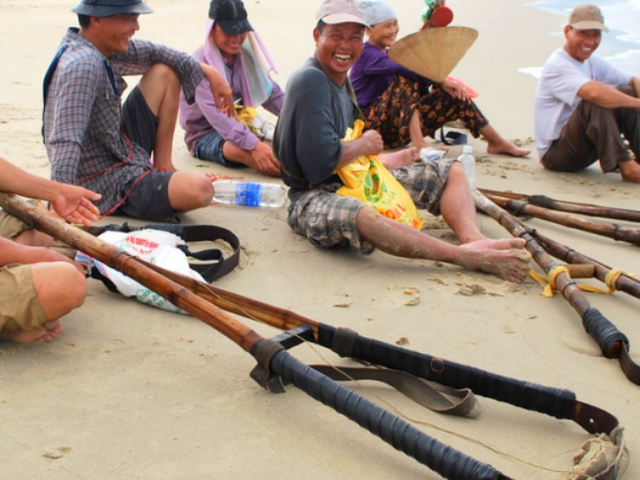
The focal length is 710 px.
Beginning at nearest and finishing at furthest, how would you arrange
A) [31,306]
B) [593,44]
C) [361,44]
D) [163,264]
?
[31,306]
[163,264]
[361,44]
[593,44]

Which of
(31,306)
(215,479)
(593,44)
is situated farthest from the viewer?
(593,44)

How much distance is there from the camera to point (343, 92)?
395 cm

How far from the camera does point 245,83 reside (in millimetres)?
5712

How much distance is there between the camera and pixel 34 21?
46.2ft

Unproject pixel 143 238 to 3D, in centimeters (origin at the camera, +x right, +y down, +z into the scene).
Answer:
(-83, -1, 336)

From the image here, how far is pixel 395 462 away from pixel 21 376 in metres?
1.35

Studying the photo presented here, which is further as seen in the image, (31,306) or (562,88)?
(562,88)

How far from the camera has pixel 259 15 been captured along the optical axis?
1733cm

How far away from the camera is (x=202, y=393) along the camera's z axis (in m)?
2.50

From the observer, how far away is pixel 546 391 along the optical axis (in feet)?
7.50

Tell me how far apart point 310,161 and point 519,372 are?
1568 millimetres

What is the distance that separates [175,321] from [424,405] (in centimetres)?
116

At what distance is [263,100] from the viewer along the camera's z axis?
5.83 metres

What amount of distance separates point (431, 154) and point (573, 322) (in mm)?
2230

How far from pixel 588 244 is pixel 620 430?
7.34 ft

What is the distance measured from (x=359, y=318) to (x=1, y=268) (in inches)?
57.4

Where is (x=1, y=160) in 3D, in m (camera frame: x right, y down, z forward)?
(-1.34, -0.34, 2.97)

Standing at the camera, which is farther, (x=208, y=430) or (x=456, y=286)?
(x=456, y=286)

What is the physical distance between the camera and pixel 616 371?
2748 mm

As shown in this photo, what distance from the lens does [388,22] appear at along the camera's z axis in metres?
5.59

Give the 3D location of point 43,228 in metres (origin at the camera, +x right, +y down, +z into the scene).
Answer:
(-1.15, -0.05, 2.96)

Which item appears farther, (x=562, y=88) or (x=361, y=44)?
(x=562, y=88)
